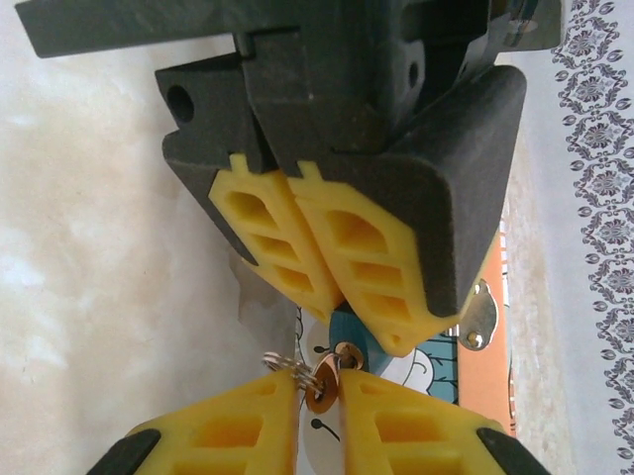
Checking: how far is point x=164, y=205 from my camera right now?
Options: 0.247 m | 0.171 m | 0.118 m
0.171 m
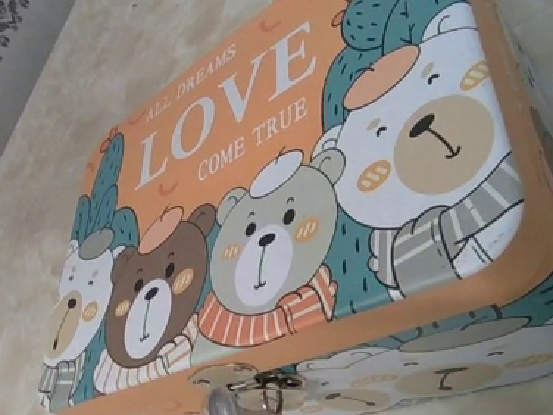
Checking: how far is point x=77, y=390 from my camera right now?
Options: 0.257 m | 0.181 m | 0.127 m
0.181 m
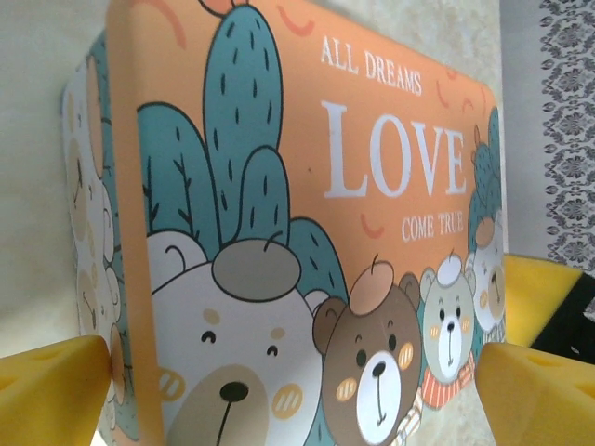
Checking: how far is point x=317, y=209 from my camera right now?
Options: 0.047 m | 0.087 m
0.087 m
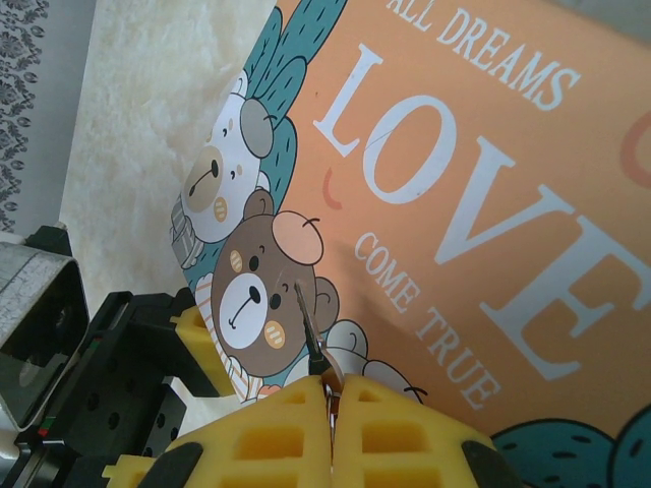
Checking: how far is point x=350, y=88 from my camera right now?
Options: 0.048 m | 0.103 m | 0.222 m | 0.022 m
0.103 m
